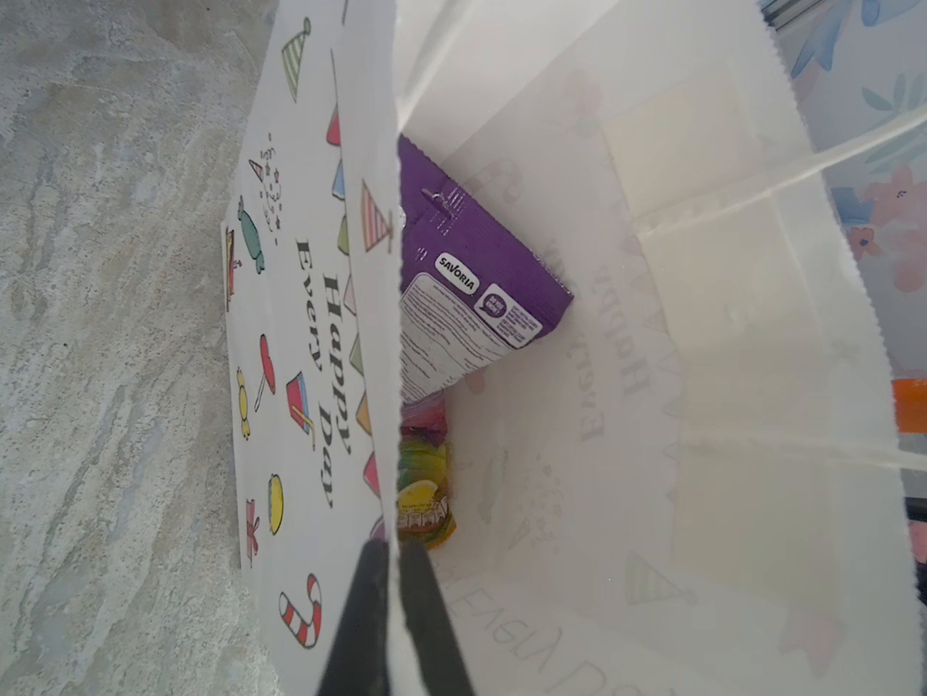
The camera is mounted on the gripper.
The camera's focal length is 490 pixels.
Could you work out how far sideways the hand has to go to line up with the purple packet @ (476, 283) (inches)? Return JSON. Count left as positive.
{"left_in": -1.5}
Fingertips: closer than 7 inches to the colourful packet @ (424, 480)? Return JSON.
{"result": false}
what's the forward distance to the purple packet @ (476, 283) from the fingertips along the gripper's pointing direction
Use inches. Return JSON.
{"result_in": 5.5}
